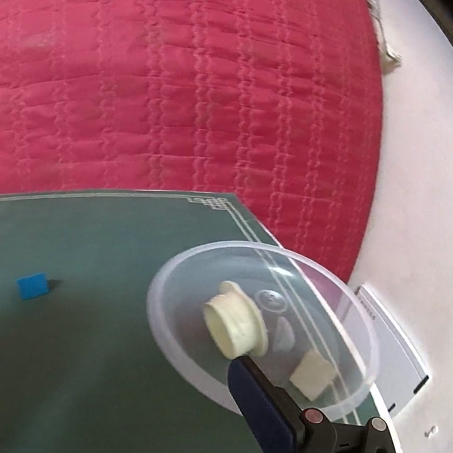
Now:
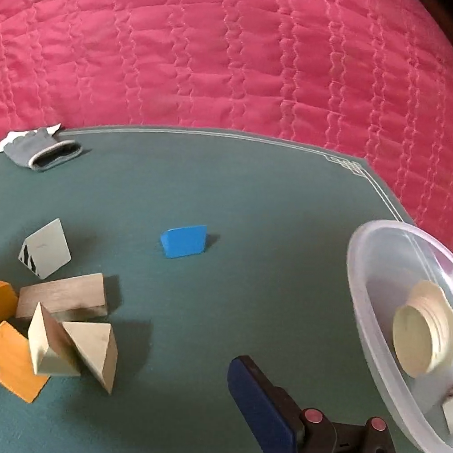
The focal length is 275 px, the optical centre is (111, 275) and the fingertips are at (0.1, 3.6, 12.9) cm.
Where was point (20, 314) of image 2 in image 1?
out of view
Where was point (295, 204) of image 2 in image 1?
[138, 247]
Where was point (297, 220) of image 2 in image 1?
[136, 259]
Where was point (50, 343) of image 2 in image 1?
out of view
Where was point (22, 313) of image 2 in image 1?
out of view
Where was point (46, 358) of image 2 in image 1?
out of view
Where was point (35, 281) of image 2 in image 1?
out of view
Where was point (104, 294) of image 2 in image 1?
out of view
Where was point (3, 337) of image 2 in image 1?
out of view
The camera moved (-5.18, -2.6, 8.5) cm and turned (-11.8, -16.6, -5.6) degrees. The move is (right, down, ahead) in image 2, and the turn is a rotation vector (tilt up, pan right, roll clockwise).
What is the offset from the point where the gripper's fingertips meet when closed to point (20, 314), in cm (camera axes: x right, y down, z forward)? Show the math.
Same point in image 1: out of view, so can't triangulate
Depth by eye ≈ 16.9 cm
Right of the camera ≈ -5.9 cm
Down from the camera ≈ 2.5 cm
From the fingertips = (right, down, depth) − fingertips = (-5.9, 2.5, 16.9) − (0.1, 3.6, 12.9) = (-6.0, -1.1, 4.0) cm
Between the fingers? no
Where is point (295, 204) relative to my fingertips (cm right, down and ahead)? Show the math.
Same point in image 1: (138, 247)
Lens distortion: too large to triangulate
Depth by eye ≈ 23.7 cm
Right of the camera ≈ 19.4 cm
Down from the camera ≈ -7.6 cm
From the fingertips = (right, down, depth) − fingertips = (19.4, -7.6, 23.7) − (0.1, 3.6, 12.9) = (19.3, -11.2, 10.8) cm
Between the fingers? no
